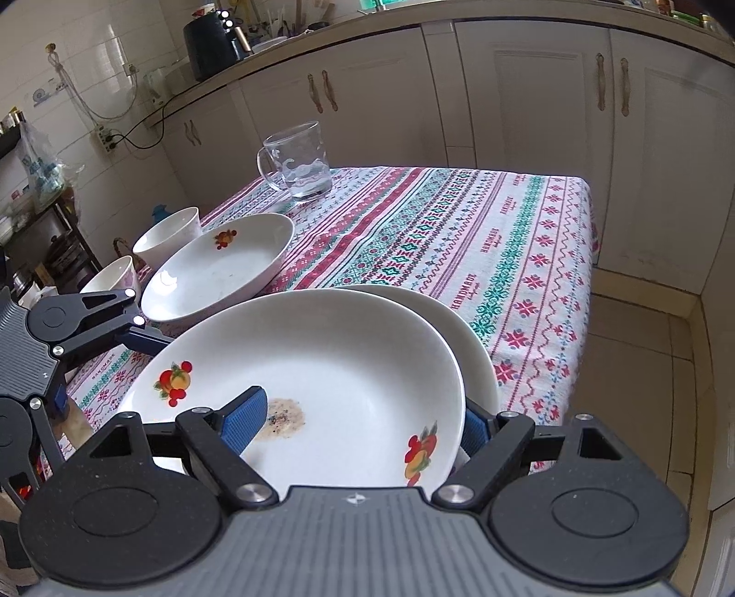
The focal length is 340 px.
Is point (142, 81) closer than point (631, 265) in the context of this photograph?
No

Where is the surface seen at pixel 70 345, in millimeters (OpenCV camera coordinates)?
(-172, 18, 152)

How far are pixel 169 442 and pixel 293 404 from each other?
0.085m

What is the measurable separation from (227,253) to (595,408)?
824mm

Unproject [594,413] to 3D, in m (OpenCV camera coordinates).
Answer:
(0.562, 0.231, 0.642)

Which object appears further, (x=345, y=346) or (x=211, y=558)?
(x=345, y=346)

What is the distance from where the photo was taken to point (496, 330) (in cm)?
20.6

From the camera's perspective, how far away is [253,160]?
1284mm

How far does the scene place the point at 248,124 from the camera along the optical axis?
1.152 metres

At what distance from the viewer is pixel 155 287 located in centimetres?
33.3

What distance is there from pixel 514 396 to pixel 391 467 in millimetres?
86

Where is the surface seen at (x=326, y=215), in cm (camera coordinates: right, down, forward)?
(-3.5, -11.9, 39.4)

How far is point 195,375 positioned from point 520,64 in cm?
87.2

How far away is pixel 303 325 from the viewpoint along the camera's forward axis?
18.3 cm

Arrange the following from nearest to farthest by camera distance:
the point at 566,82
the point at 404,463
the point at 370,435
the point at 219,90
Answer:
the point at 404,463
the point at 370,435
the point at 566,82
the point at 219,90

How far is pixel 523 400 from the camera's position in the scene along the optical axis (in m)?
0.167

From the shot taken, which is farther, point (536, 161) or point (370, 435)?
point (536, 161)

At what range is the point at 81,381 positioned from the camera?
11.76 inches

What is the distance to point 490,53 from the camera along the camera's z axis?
0.586 metres

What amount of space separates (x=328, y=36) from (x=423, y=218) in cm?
79.5

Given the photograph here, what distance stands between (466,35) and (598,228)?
1.983 feet

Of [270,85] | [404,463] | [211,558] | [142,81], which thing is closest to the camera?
[211,558]

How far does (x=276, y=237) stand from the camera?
1.157 ft
